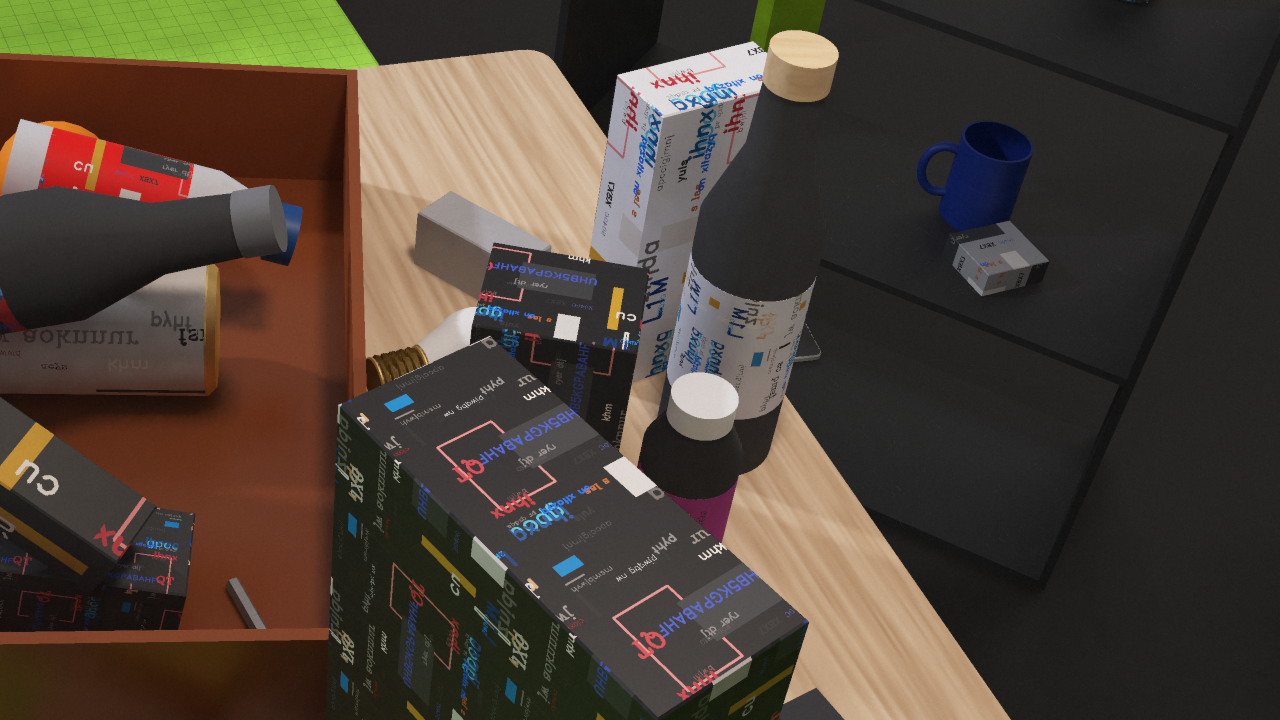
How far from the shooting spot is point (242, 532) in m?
0.81

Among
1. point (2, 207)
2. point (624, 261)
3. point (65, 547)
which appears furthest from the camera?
point (624, 261)

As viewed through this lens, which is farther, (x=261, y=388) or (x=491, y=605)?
(x=261, y=388)

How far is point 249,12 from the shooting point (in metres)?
1.15

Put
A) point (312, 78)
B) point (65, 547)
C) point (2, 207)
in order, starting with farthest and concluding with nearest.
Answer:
point (312, 78)
point (2, 207)
point (65, 547)

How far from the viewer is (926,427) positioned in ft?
7.01

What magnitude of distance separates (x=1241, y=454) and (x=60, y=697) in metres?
1.80

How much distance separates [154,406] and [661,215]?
264 millimetres

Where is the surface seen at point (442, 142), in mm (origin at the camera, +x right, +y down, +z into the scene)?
(-119, -131, 1065)

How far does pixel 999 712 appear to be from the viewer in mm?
797

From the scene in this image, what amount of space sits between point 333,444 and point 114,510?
0.17 m

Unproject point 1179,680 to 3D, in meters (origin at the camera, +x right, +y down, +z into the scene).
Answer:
(0.581, 0.345, 1.904)

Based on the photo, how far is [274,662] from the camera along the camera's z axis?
2.248ft

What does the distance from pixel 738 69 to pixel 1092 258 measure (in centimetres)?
115.9

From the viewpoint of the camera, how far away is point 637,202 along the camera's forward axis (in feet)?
2.79

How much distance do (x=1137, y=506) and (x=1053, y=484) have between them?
0.10m

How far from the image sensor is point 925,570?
77.63 inches

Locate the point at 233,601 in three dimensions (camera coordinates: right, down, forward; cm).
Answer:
(-17.9, 10.6, 77.9)

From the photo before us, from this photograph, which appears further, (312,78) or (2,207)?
(312,78)

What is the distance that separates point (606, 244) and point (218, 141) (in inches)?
9.86

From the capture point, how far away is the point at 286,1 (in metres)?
1.16

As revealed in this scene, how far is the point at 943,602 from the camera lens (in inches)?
76.36
